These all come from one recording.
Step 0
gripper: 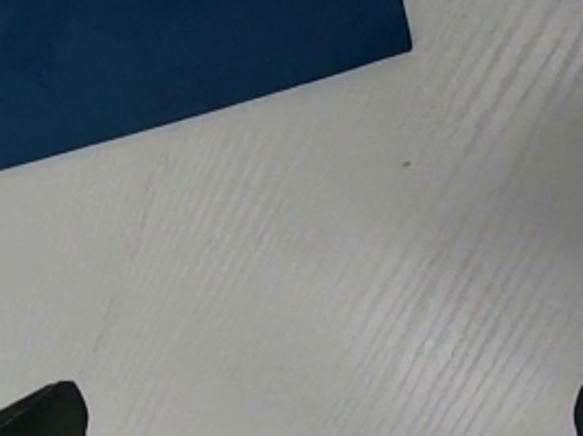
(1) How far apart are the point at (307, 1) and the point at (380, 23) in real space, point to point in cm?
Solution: 2.8 cm
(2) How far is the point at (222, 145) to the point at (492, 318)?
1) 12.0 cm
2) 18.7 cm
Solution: 1)
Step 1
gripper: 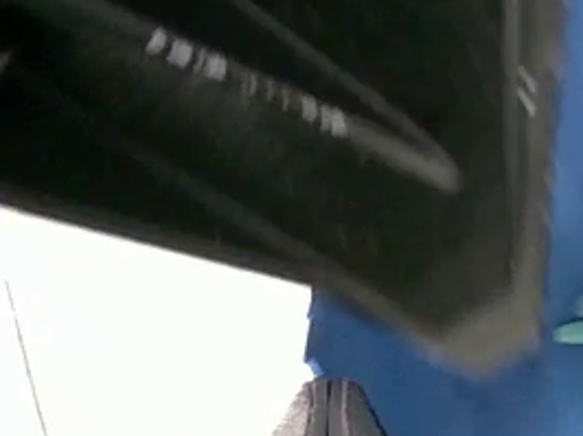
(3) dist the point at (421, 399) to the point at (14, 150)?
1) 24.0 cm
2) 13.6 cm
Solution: 2)
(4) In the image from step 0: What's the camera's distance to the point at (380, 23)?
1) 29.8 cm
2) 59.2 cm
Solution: 1)
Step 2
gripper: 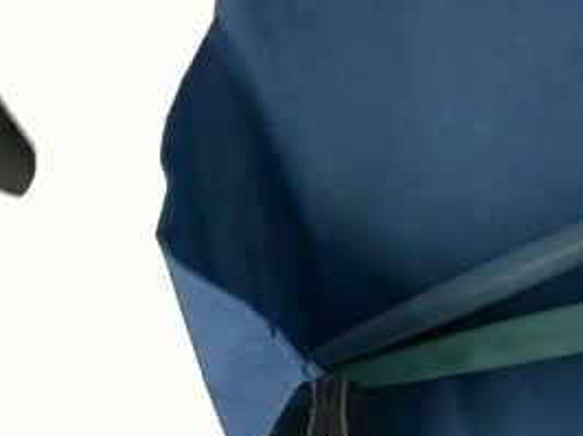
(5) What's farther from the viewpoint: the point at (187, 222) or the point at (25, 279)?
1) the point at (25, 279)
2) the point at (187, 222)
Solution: 1)
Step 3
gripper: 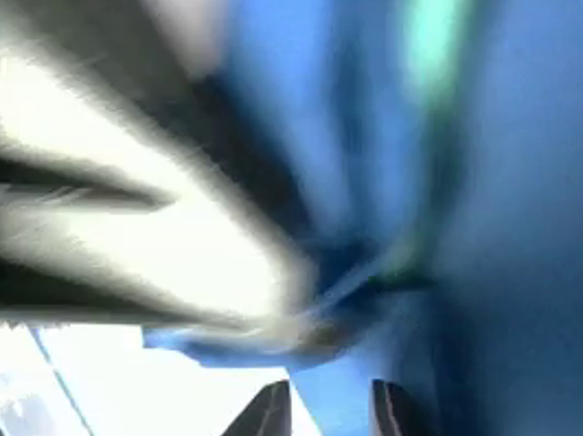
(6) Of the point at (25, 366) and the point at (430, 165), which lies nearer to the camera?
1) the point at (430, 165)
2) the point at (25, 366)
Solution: 1)
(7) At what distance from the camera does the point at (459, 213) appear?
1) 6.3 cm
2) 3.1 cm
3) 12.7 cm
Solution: 3)
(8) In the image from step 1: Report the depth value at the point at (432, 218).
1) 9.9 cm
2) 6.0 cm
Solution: 1)
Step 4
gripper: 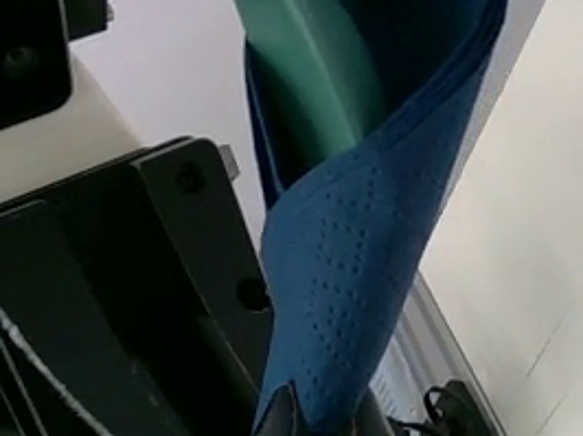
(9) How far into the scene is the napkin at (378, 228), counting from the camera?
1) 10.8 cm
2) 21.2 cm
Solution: 1)
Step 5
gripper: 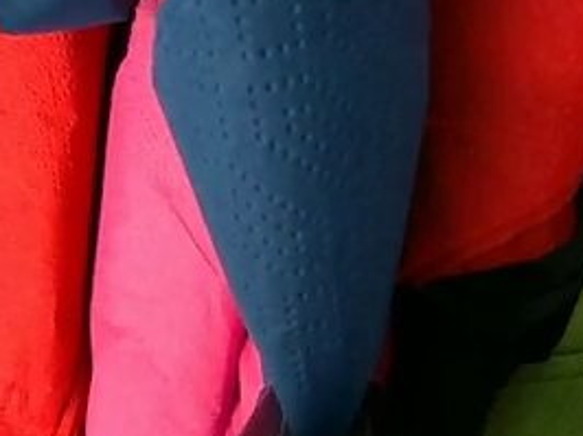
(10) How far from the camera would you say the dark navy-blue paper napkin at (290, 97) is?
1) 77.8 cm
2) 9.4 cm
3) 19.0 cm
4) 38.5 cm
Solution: 2)
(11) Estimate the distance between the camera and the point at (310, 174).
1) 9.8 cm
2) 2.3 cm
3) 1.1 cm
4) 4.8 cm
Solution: 1)
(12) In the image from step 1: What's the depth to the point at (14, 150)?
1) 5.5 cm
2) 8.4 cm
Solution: 2)
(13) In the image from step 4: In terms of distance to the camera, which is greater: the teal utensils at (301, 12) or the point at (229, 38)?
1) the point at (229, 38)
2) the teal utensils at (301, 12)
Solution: 1)
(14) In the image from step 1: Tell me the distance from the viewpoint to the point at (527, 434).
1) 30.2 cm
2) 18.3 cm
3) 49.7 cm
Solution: 2)
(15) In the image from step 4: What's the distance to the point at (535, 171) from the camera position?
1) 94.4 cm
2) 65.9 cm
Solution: 2)
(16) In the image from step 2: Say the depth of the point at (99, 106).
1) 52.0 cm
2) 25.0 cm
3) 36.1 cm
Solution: 2)
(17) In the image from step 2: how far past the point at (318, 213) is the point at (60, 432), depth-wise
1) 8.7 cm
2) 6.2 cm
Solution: 1)
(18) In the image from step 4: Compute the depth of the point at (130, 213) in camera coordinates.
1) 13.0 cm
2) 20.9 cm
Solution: 2)
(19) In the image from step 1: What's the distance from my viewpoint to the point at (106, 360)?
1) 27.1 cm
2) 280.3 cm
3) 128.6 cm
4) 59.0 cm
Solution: 1)
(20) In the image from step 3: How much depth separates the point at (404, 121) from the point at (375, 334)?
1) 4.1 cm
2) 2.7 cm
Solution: 2)
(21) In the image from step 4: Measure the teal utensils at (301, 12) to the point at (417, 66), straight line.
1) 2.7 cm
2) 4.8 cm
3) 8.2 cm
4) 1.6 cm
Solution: 4)
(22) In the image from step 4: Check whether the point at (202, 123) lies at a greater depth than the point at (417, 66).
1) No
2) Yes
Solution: 2)
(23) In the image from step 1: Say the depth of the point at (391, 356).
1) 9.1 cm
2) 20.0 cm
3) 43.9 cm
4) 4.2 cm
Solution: 2)
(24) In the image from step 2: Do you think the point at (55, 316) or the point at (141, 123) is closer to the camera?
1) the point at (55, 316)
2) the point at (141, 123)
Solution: 2)
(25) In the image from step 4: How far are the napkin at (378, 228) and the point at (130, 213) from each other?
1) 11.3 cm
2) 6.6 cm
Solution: 1)
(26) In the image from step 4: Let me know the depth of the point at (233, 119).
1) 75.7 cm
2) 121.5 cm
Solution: 1)
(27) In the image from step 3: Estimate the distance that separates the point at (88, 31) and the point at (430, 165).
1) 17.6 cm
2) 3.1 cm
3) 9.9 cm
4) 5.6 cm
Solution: 4)
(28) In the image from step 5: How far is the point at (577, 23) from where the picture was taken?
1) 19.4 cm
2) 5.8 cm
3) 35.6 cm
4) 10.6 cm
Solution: 4)
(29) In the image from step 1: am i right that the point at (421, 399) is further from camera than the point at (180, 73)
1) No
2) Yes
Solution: 2)
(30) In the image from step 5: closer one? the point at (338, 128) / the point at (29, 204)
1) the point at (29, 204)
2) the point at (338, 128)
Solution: 2)
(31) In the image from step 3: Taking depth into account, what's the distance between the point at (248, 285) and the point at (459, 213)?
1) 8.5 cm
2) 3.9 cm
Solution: 2)
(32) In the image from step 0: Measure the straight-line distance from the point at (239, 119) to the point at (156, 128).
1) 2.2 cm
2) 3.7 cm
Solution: 2)
